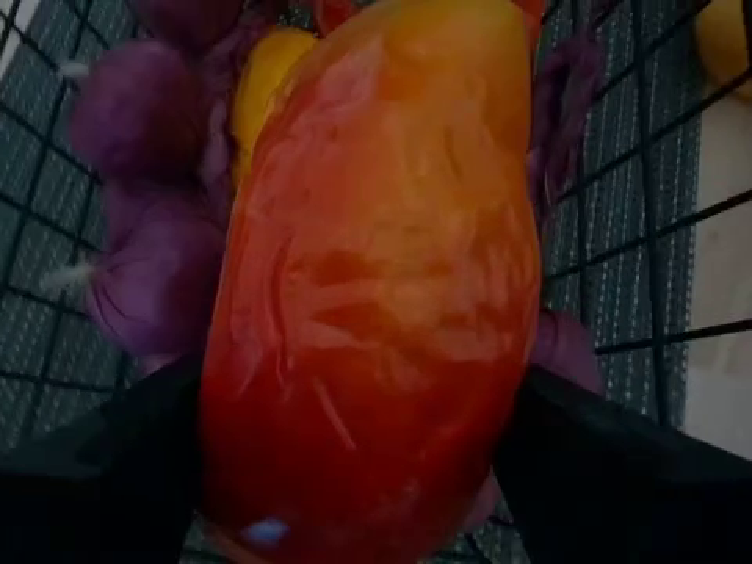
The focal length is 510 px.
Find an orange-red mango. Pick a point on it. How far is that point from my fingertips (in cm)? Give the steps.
Where the fingertips would meet: pixel (351, 376), depth ≈ 11.0 cm
Orange-red mango: pixel (379, 267), depth ≈ 7.1 cm
Forward = object depth − fingertip depth = 7.1 − 11.0 = -3.9 cm
Right of the fingertips ≈ 0.1 cm
Down from the fingertips ≈ -2.2 cm
Total distance = √(forward² + right² + down²) = √((-3.9)² + 0.1² + (-2.2)²) = 4.5 cm
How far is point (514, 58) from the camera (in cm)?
8.6
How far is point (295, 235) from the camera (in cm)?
7.5
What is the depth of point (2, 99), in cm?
26.0
